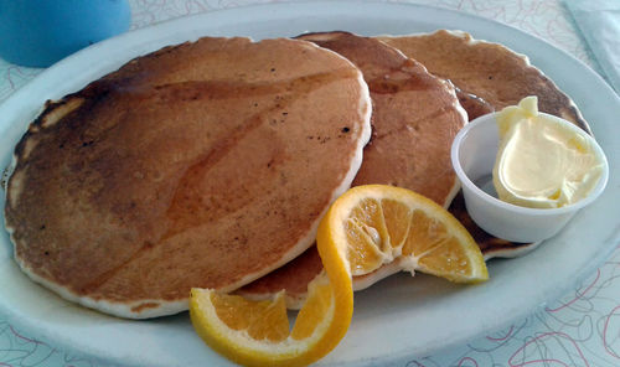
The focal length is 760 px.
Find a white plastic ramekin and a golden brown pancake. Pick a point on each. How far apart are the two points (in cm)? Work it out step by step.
White plastic ramekin: at (496, 210), depth ≈ 29.1 cm
Golden brown pancake: at (186, 171), depth ≈ 31.3 cm
Difference across the image ≈ 12.3 cm
Depth difference = 31.3 - 29.1 = 2.2 cm
Distance = sqrt(difference across the image^2 + depth difference^2) = sqrt(12.3^2 + 2.2^2) = 12.5 cm
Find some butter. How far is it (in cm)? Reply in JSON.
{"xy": [542, 159], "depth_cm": 29.5}
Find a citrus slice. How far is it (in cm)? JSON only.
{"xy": [404, 234], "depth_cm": 28.5}
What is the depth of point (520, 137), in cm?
30.1
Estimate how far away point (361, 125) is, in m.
0.32
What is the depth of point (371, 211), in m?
0.29
